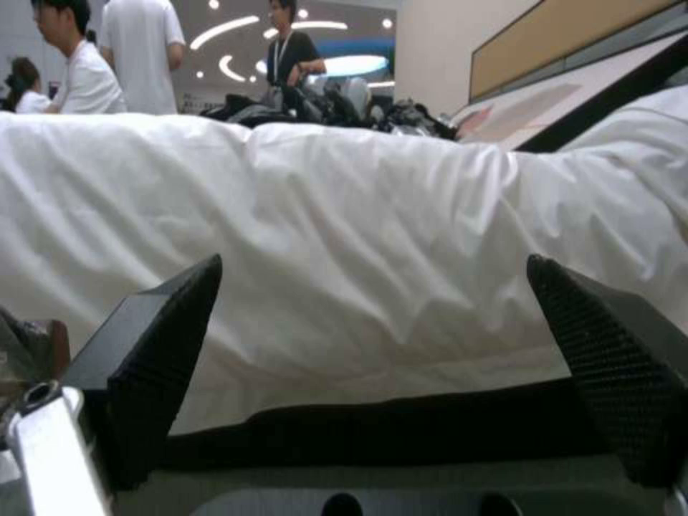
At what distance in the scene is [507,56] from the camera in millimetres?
1793

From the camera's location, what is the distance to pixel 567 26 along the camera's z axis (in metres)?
1.403

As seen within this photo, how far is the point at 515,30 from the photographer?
5.742 feet

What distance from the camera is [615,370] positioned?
0.083 metres

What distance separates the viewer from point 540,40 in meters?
1.555
